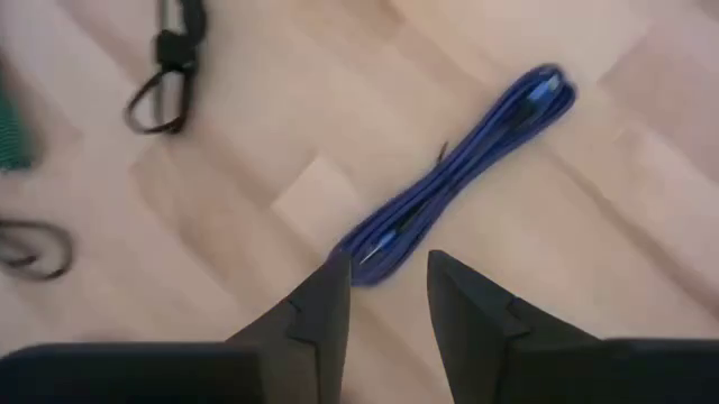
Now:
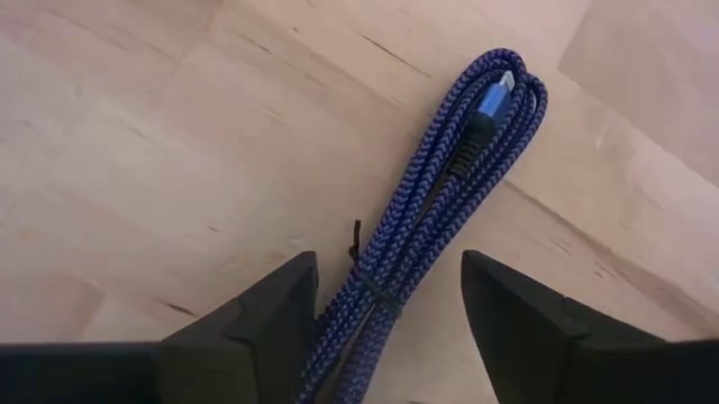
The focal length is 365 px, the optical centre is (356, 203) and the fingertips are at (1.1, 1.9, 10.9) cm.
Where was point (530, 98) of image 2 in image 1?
[564, 92]
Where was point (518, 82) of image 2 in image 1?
[560, 84]
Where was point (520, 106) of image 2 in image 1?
[556, 95]
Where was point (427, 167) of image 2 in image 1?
[488, 124]
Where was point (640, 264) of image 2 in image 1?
[636, 218]
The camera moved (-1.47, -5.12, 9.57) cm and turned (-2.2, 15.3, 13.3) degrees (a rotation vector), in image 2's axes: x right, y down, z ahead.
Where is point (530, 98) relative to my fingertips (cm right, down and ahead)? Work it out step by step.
Match in image 1: (564, 92)
Lens distortion: small
Corrected for the turn = (564, 92) rotated by (2.2, -15.3, -13.3) degrees = (423, 57)
Shift in x = 423 - 530 = -107 px
Pixels from centre = 423 - 356 = 67 px
Depth = (focal length * move right - pixels from centre * move ahead) / shift = (365 * (-1.47) - 67 * 9.57) / (-107) = (-536.55 - 641.19) / (-107) = -1177.74 / (-107) = 11.0 cm
Right of the camera = (x - centre x) * depth / focal length = (530 - 356) * 11.0 / 365 = 5.2 cm
Down from the camera = (y - centre y) * depth / focal length = (98 - 203) * 11.0 / 365 = -3.2 cm
From the fingertips = (right, down, depth) - fingertips = (5.2, -3.2, 11.0) - (1.1, 1.9, 10.9) = (4.1, -5.1, 0.1) cm
Between the fingers? no
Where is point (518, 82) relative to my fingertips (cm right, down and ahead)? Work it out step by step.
Match in image 1: (560, 84)
Lens distortion: small
Corrected for the turn = (560, 84) rotated by (2.2, -15.3, -13.3) degrees = (419, 50)
Shift in x = 419 - 518 = -99 px
Pixels from centre = 419 - 356 = 63 px
Depth = (focal length * move right - pixels from centre * move ahead) / shift = (365 * (-1.47) - 63 * 9.57) / (-99) = (-536.55 - 602.91) / (-99) = -1139.46 / (-99) = 11.5 cm
Right of the camera = (x - centre x) * depth / focal length = (518 - 356) * 11.5 / 365 = 5.1 cm
Down from the camera = (y - centre y) * depth / focal length = (82 - 203) * 11.5 / 365 = -3.8 cm
From the fingertips = (right, down, depth) - fingertips = (5.1, -3.8, 11.5) - (1.1, 1.9, 10.9) = (4.0, -5.7, 0.6) cm
Between the fingers? no
